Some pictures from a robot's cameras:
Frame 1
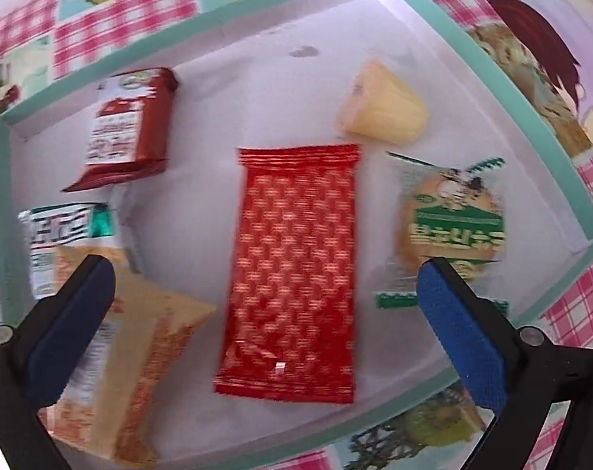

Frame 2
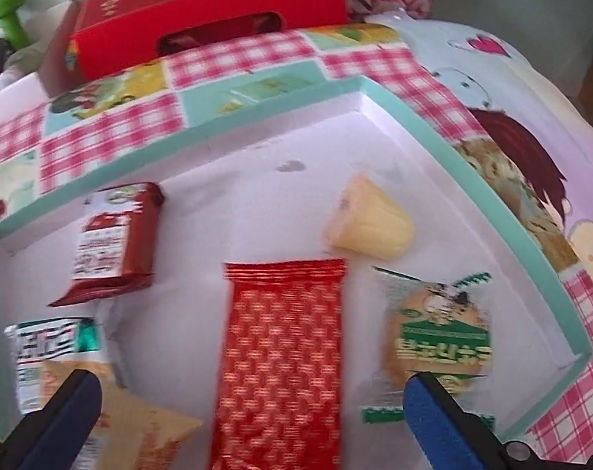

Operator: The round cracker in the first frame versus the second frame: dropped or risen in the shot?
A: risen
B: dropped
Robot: A
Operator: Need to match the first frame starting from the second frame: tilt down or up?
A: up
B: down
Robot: B
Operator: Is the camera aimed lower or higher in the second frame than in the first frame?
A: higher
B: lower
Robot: A
